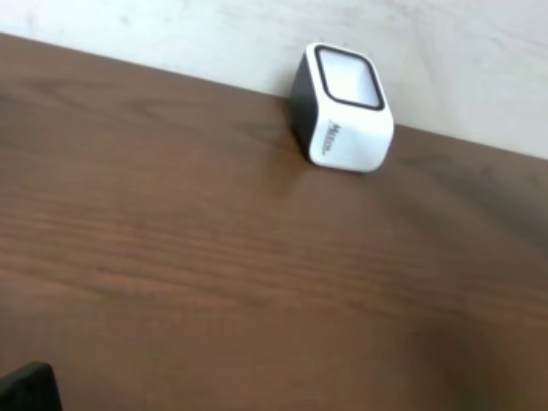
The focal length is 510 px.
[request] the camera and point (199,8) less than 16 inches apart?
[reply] no
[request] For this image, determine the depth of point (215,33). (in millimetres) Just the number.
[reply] 557
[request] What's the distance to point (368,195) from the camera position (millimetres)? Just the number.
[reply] 502
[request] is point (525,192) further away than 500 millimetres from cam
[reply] yes
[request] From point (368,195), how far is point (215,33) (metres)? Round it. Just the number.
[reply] 0.24
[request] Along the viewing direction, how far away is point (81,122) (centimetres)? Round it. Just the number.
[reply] 44
